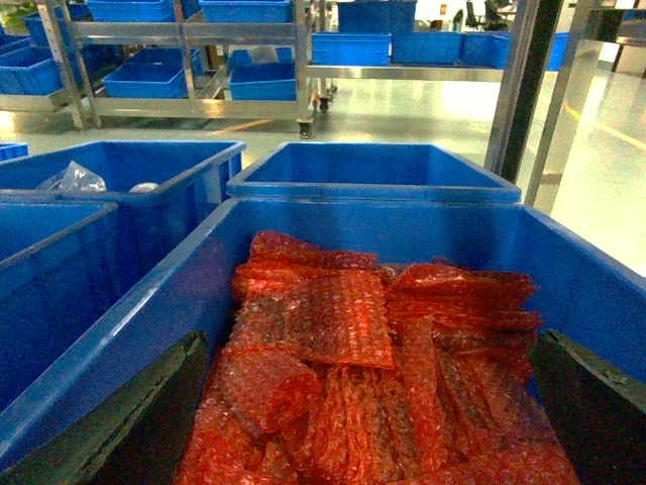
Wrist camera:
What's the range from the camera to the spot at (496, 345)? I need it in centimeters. 37 centimeters
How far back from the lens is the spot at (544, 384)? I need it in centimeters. 10 centimeters
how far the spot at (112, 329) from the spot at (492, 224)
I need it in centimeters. 41 centimeters
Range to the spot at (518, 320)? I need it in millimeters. 384 millimeters
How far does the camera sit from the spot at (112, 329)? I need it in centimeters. 22 centimeters
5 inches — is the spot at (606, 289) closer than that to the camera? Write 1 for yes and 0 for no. 0
